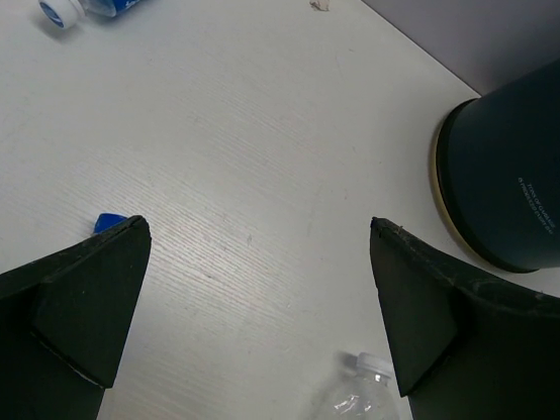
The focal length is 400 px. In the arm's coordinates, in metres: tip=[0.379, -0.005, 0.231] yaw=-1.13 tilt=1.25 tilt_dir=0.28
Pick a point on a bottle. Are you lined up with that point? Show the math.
Bottle: at (359, 397)
Going straight down, the gripper lands at: (160, 275)
Offset right in the image: about 0.195 m
Offset up in the image: about -0.106 m
Image right, in the arm's axes = (cos(yaw), sin(yaw)) = (cos(-1.13), sin(-1.13)) = (0.427, -0.904)
Image up, in the arm's axes = (-sin(yaw), cos(yaw)) = (0.904, 0.427)
Move = offset right * image right + offset up * image up = 0.195 * (0.427, -0.904) + (-0.106) * (0.904, 0.427) = (-0.013, -0.222) m
Target = tip + move = (0.379, -0.005) + (-0.013, -0.222) = (0.366, -0.227) m
Distance to move = sqrt((-0.013)^2 + (-0.222)^2) = 0.222 m
Lined up (within 0.02 m)? 0.222 >= 0.02, so no
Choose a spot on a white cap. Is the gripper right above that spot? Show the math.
White cap: at (61, 5)
Going straight down, the gripper lands at: (160, 275)
Offset right in the image: about -0.107 m
Offset up in the image: about 0.211 m
Image right, in the arm's axes = (cos(yaw), sin(yaw)) = (cos(-1.13), sin(-1.13)) = (0.427, -0.904)
Image up, in the arm's axes = (-sin(yaw), cos(yaw)) = (0.904, 0.427)
Move = offset right * image right + offset up * image up = -0.107 * (0.427, -0.904) + 0.211 * (0.904, 0.427) = (0.145, 0.187) m
Target = tip + move = (0.379, -0.005) + (0.145, 0.187) = (0.524, 0.182) m
Distance to move = sqrt(0.145^2 + 0.187^2) = 0.237 m
Lined up (within 0.02 m)? 0.237 >= 0.02, so no
